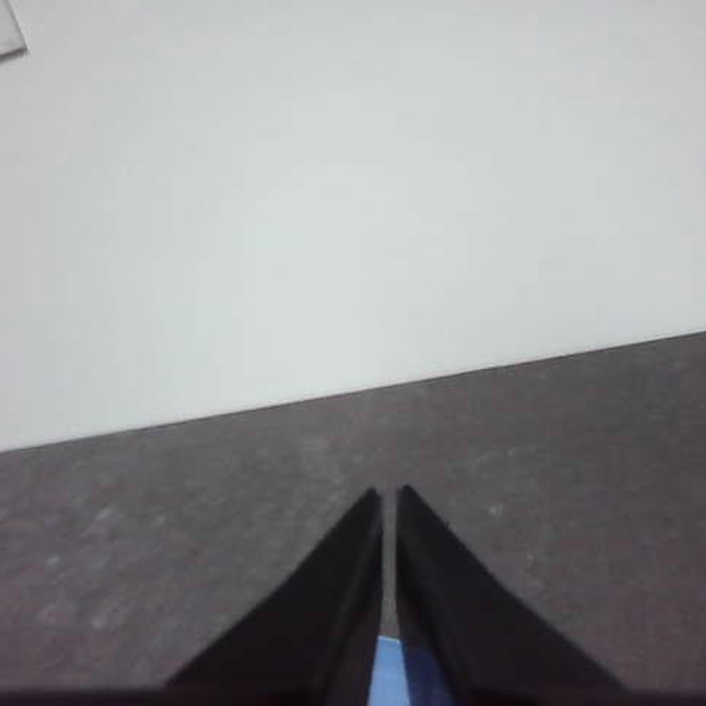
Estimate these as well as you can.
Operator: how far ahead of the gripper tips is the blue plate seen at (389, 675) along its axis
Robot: 19.2 cm
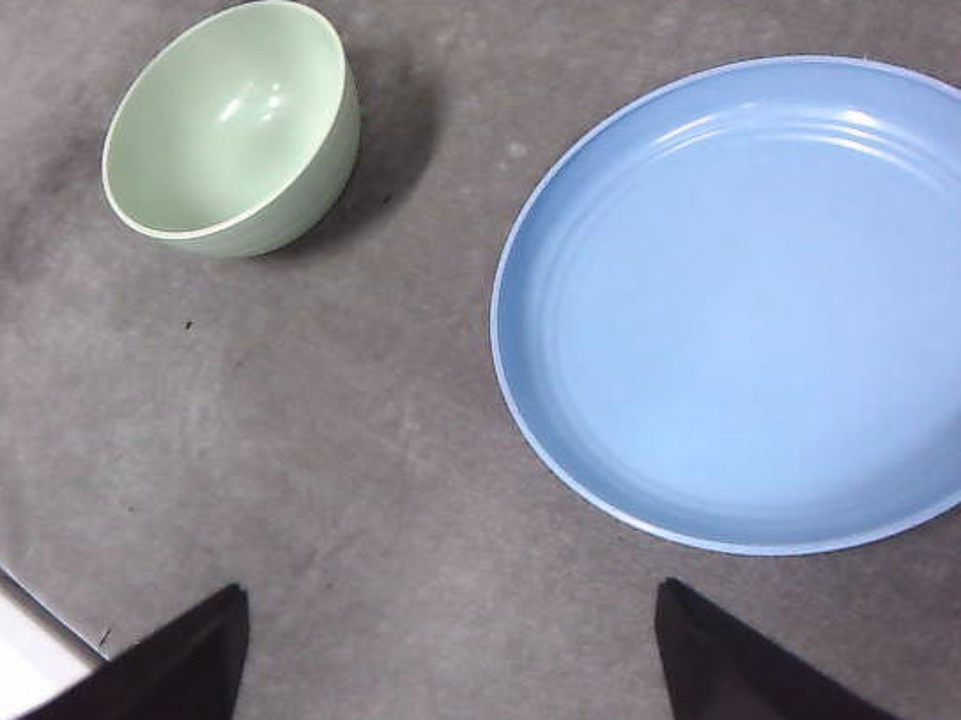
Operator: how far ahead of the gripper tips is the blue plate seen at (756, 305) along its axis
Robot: 20.4 cm
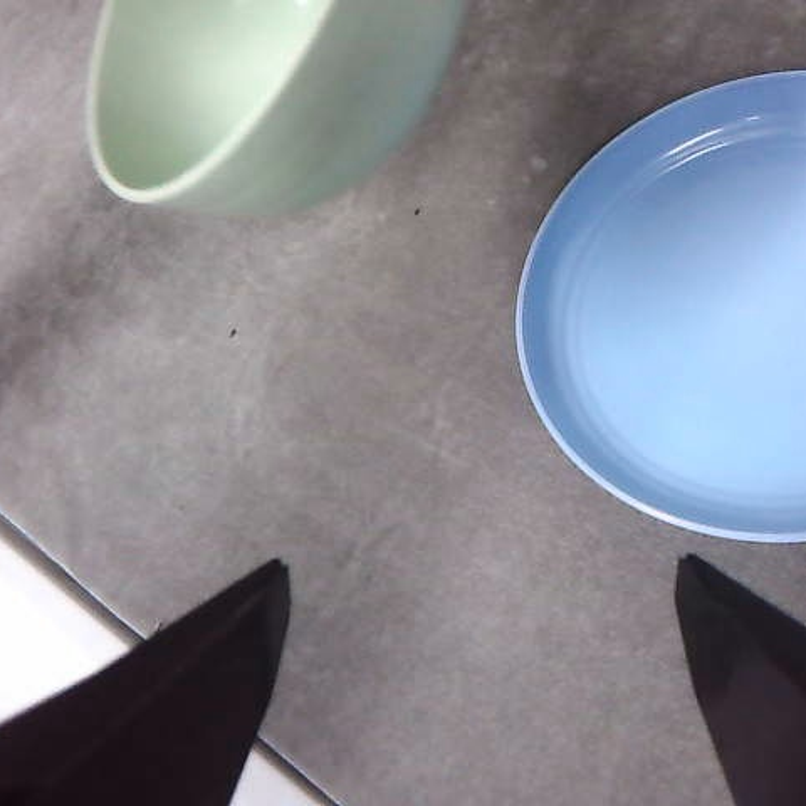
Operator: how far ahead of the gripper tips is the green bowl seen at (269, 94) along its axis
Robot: 10.3 cm
